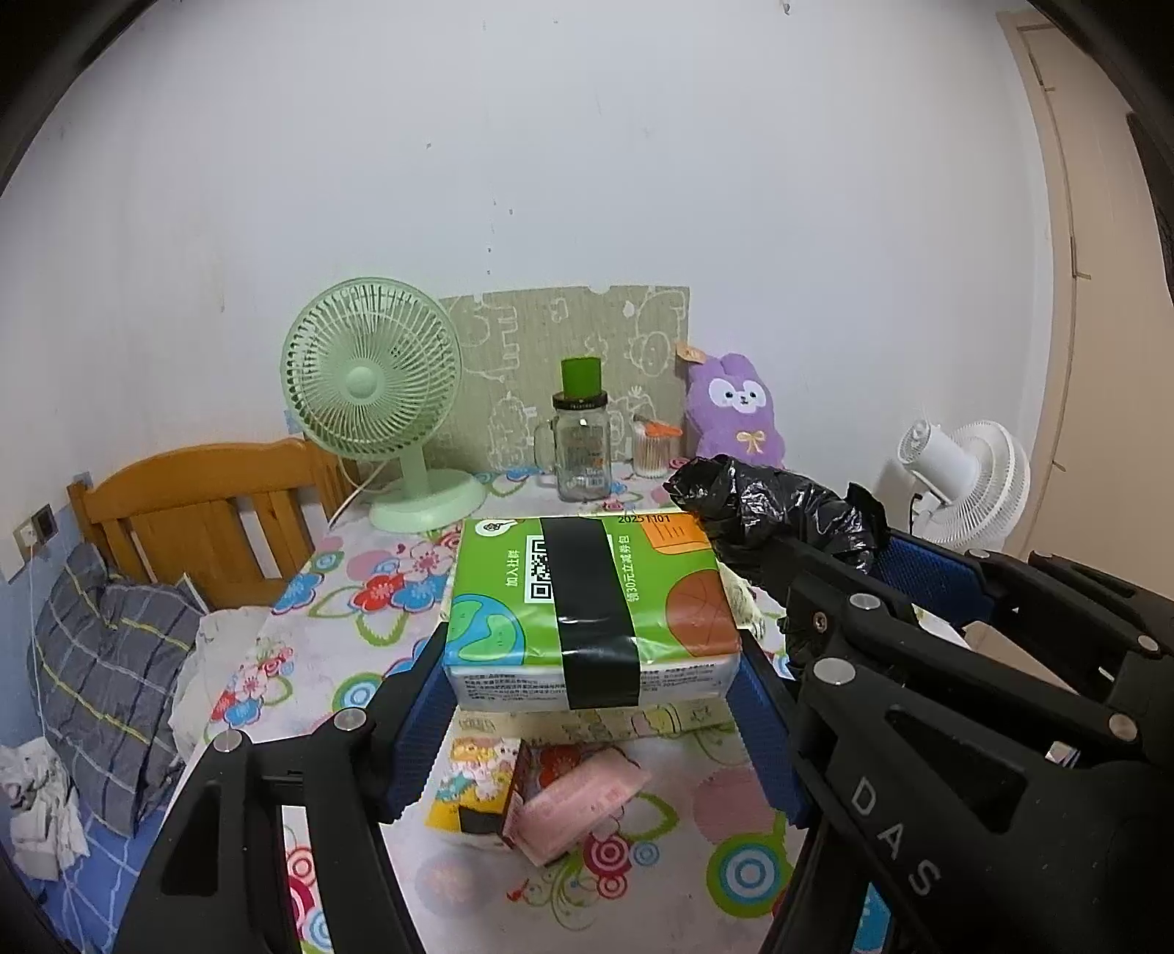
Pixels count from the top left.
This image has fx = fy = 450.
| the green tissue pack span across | 2.7 inches. |
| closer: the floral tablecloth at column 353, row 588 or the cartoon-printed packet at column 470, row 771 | The cartoon-printed packet. |
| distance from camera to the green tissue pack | 4.3 inches. |
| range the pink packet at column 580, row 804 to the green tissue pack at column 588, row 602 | 7.7 inches. |
